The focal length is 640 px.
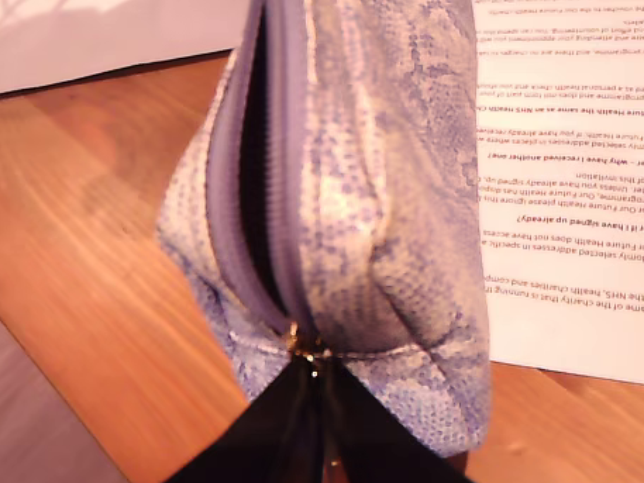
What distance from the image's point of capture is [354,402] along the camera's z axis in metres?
0.11

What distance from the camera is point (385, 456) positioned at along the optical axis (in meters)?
0.09

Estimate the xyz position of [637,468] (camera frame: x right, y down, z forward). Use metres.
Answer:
(0.102, 0.074, 0.210)

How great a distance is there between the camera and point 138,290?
0.949 ft

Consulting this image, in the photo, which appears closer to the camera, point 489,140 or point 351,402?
point 351,402

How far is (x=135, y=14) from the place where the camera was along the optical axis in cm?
38.5

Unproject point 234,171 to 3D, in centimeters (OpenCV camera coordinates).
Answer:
(-1.6, -1.3, 11.6)

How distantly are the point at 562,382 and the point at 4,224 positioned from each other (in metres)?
0.28

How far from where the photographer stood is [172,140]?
1.081ft

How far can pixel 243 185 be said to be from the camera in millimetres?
116

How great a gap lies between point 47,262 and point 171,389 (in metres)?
0.10

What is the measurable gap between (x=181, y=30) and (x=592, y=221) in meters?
0.25

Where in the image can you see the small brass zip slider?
(298, 334)

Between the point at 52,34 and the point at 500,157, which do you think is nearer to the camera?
the point at 500,157

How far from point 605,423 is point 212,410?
144mm

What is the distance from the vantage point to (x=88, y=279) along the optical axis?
0.980 ft

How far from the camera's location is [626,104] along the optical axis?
27.7cm

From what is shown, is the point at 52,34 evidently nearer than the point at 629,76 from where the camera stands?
No
